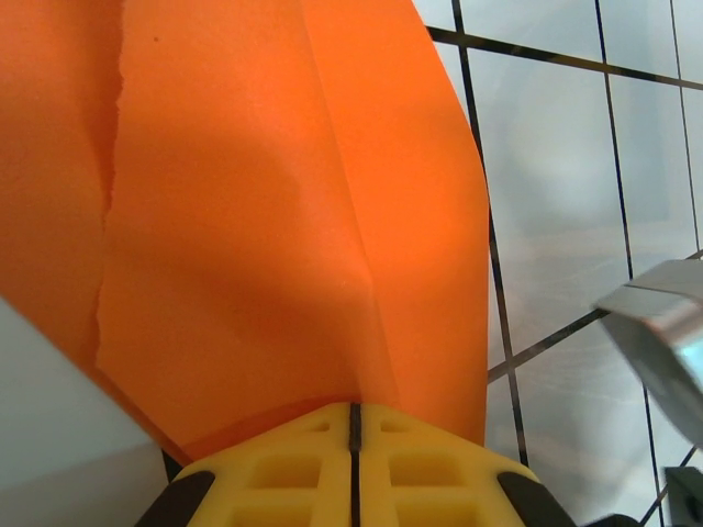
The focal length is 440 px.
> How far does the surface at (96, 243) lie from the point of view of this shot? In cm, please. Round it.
7 cm or so.
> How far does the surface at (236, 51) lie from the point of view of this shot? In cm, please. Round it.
8 cm or so.
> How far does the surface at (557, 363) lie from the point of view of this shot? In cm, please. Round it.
15 cm or so.
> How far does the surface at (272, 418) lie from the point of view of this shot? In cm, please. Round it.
8 cm or so.
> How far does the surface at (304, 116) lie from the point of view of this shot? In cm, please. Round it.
9 cm or so.
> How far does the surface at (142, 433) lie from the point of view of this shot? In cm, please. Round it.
7 cm or so.
